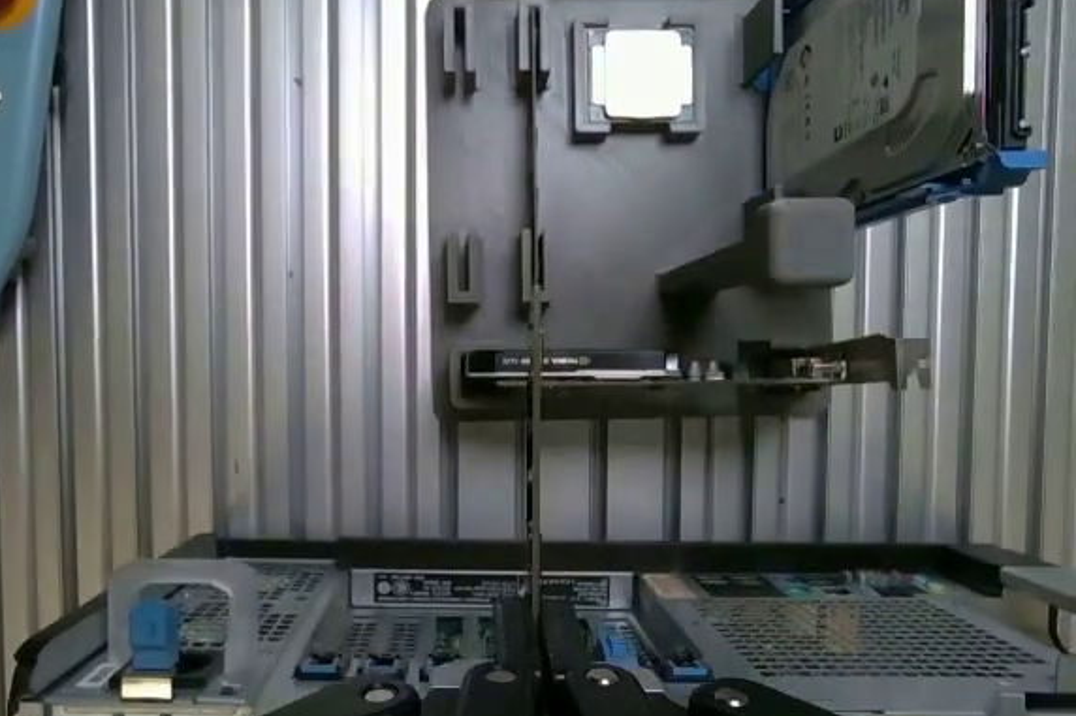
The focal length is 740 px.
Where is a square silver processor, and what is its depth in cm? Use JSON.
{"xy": [644, 68], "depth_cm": 36.2}
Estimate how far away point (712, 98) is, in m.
0.376
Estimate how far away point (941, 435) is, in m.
0.395
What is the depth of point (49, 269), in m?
0.380
